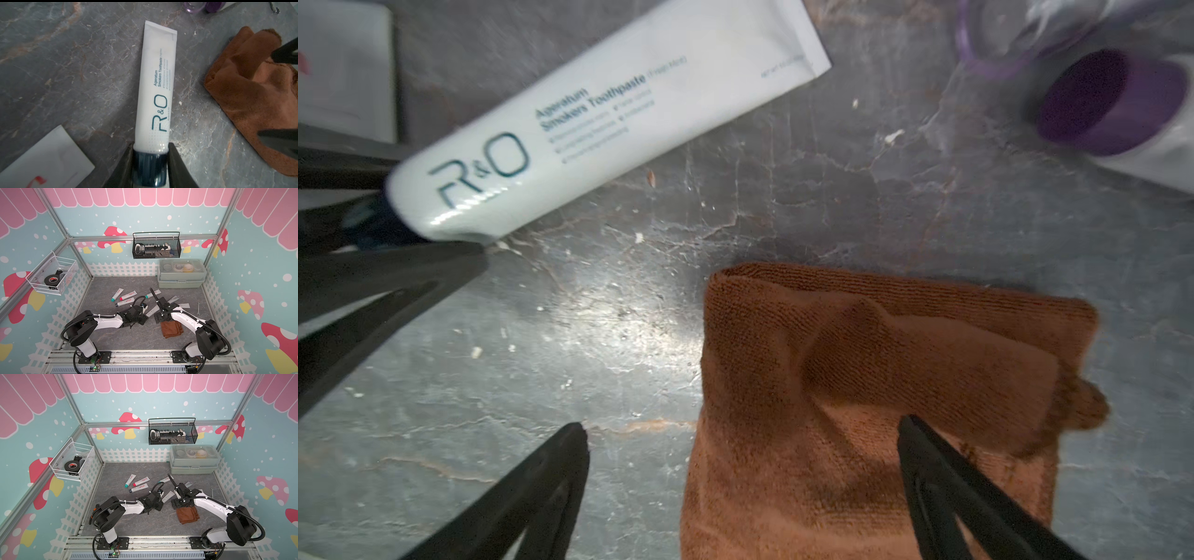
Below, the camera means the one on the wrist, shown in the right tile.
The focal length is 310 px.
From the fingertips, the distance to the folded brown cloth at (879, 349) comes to 58 millimetres.
